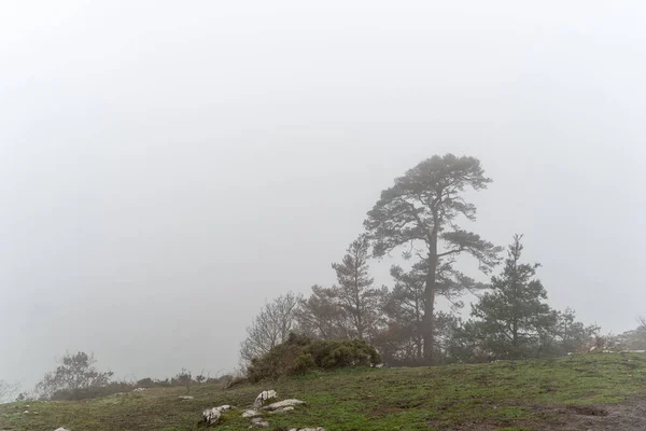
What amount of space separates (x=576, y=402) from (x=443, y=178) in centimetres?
2353

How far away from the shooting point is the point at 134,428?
1031cm

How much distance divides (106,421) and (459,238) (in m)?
25.0

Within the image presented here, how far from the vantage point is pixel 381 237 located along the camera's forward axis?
32.9 metres

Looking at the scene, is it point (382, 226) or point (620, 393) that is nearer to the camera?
point (620, 393)

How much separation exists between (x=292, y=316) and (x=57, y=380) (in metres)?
27.0

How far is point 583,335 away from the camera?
27.7 m

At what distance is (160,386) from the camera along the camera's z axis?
1180 inches

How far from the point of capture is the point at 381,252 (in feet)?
108

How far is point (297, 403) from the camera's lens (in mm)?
10531

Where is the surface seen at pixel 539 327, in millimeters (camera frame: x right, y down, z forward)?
(11494, 5904, 22000)

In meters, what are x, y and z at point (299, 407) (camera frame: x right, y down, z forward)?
(-0.57, 4.70, 10.16)

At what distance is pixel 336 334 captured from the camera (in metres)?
34.3

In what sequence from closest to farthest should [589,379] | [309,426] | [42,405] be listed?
[309,426] → [589,379] → [42,405]

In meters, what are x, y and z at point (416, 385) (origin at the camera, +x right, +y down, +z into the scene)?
(2.85, 5.19, 12.72)

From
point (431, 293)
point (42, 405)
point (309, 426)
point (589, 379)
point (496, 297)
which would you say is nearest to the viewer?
point (309, 426)

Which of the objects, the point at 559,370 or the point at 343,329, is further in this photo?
the point at 343,329

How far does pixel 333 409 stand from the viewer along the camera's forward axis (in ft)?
32.3

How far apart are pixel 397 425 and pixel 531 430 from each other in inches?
92.4

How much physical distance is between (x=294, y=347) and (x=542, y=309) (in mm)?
13308

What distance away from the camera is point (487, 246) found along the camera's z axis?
98.6 feet

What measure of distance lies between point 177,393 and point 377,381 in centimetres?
1013

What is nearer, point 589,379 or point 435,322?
point 589,379
